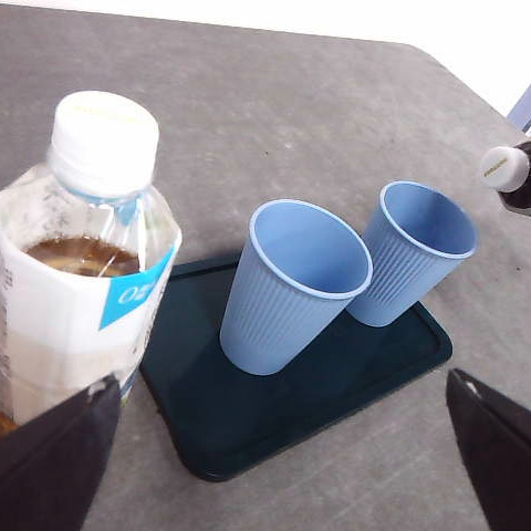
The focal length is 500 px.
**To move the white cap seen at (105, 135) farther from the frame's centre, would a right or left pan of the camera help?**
right

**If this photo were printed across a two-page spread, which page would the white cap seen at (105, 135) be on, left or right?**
left

